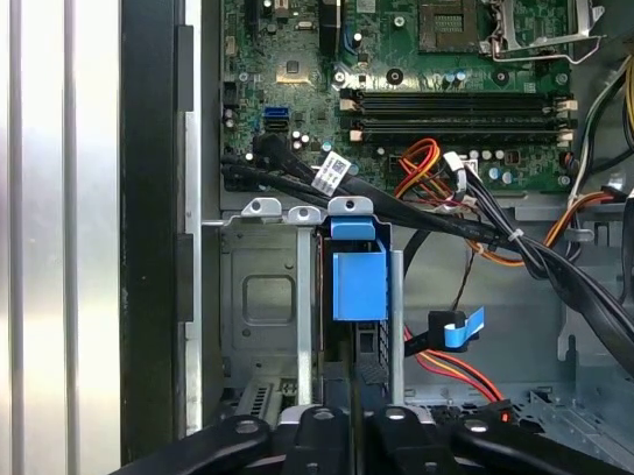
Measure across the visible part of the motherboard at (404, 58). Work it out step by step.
True size ≈ 23.5 cm
Edges: (223, 58), (563, 58)
Size in the image = 563 - 223 = 340 px
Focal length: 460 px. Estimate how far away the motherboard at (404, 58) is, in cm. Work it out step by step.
Depth = focal length × true size / size in the image = 460 × 23.5 / 340 = 31.8 cm
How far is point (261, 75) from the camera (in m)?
0.319
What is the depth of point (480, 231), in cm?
27.2
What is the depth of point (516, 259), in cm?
33.0
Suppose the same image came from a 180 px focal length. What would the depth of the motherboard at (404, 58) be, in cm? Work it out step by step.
Depth = focal length × true size / size in the image = 180 × 23.5 / 340 = 12.4 cm
